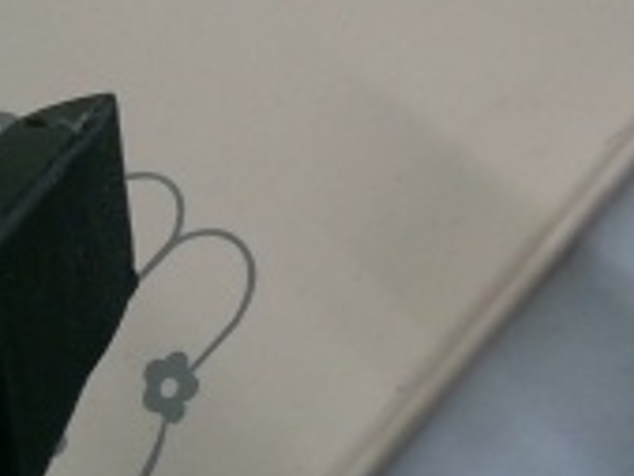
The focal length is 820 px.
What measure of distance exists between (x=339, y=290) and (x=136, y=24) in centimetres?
8.6

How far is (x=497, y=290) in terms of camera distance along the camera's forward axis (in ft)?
0.444

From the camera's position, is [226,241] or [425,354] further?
[226,241]

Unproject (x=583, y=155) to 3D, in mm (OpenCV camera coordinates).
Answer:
(46, -14, 139)

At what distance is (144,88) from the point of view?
0.589 feet

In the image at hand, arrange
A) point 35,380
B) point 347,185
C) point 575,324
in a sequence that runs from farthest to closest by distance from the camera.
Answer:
point 347,185
point 575,324
point 35,380

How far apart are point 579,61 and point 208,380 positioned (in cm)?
8.8

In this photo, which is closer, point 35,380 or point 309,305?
point 35,380

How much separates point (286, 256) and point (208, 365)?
24 mm

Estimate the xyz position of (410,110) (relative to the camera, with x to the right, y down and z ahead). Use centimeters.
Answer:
(1.8, -2.5, 15.5)

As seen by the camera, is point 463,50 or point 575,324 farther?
point 463,50

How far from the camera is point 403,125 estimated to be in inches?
6.06

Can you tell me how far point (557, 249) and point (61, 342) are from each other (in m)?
0.076

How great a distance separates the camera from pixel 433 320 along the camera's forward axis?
13.7 cm

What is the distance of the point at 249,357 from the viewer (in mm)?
146

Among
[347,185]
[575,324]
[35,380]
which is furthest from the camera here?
[347,185]

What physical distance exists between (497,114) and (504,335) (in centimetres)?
4.1

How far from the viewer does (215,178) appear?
16.3 cm

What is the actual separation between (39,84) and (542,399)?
132 millimetres

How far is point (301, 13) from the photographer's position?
0.173 metres

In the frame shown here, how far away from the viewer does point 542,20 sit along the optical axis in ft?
0.501

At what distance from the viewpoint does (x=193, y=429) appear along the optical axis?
0.472ft

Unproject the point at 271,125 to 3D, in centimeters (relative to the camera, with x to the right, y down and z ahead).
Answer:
(-0.9, -2.3, 16.4)
